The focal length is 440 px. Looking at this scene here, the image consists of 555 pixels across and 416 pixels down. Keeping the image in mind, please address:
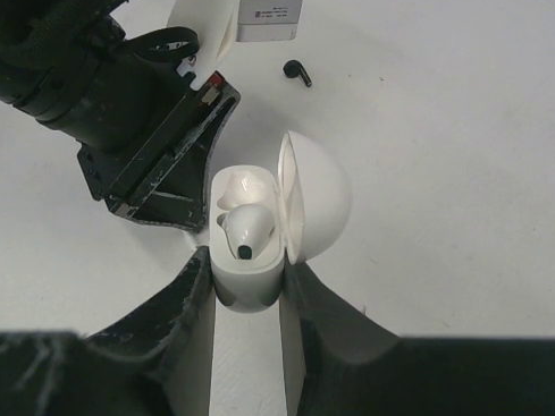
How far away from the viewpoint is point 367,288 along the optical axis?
0.295 m

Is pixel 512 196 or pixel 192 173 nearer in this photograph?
pixel 192 173

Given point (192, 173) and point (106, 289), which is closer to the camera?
point (192, 173)

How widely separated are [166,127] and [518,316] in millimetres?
237

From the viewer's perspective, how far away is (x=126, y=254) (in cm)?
32.8

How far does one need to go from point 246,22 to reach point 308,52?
211mm

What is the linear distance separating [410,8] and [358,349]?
44.7 cm

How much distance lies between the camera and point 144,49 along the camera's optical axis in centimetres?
22.5

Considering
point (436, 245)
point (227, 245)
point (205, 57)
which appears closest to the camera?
point (227, 245)

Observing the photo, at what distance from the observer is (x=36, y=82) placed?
7.49 inches

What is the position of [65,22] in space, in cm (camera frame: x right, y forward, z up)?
(-8.1, 16.3, 7.1)

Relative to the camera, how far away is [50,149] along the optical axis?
1.298 feet

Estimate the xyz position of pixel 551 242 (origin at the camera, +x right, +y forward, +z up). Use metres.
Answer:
(0.180, 0.298, -0.022)

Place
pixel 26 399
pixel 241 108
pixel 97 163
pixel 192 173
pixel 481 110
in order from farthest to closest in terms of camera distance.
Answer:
pixel 241 108
pixel 481 110
pixel 192 173
pixel 97 163
pixel 26 399

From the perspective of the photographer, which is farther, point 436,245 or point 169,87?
point 436,245

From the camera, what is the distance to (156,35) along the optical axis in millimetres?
226

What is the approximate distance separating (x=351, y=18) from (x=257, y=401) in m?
0.365

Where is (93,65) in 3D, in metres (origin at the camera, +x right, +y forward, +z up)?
(-0.087, 0.203, 0.068)

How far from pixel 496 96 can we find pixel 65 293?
1.222 feet

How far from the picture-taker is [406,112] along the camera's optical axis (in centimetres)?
37.0

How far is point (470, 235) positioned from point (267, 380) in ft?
0.547

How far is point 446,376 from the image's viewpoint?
0.034 meters

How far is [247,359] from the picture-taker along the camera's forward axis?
278 millimetres
